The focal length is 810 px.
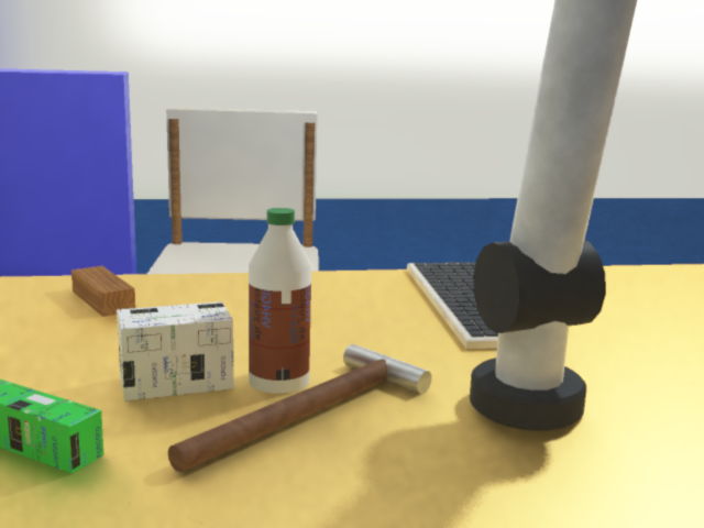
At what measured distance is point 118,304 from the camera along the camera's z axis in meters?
1.113

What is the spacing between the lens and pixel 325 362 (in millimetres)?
976

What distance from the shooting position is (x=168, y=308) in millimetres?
899

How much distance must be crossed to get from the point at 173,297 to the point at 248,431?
47.3 cm

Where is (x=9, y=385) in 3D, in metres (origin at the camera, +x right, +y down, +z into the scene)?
(-0.328, 0.116, 0.776)

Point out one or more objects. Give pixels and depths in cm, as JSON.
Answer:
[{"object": "hammer", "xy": [299, 405], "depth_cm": 81.5}, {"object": "block", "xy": [102, 289], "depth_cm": 111.1}, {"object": "box", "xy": [175, 350], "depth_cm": 86.0}, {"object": "bottle", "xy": [279, 308], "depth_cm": 86.1}]

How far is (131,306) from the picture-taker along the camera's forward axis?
1.125 metres

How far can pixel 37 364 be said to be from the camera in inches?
37.08

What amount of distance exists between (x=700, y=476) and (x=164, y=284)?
0.811 metres

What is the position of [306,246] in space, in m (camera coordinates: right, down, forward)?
(-0.133, -0.050, 2.370)

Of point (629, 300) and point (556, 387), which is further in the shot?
point (629, 300)

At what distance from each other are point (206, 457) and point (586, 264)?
0.413 meters

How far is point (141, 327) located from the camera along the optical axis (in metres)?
0.841

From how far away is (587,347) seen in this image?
3.457 feet

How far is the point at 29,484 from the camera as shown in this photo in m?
0.696

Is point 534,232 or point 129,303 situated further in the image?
point 129,303

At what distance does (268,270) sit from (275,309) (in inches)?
1.71
